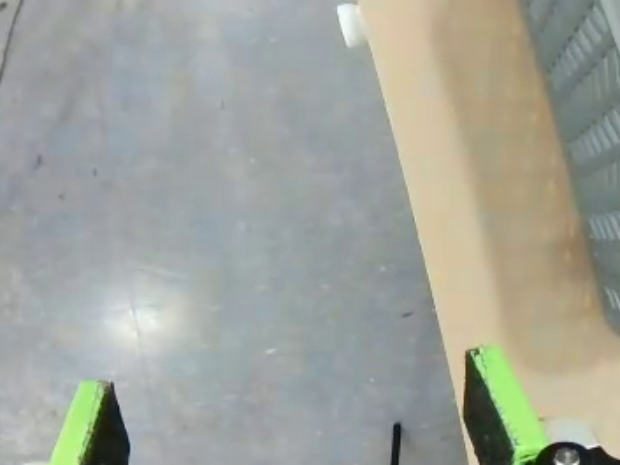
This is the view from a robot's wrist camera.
Could you estimate how far the spot at pixel x=357, y=58 is from the camera? It's roughly 1.19 m from the lens.
What depth does the camera see the spot at pixel x=274, y=200 at? About 1.21 m from the camera.
Check whether the distance from the camera to the spot at pixel x=88, y=269 is below 1.9 m. Reply YES or NO. YES
From the camera, how far is the spot at pixel x=575, y=144? I'd say 0.26 m.
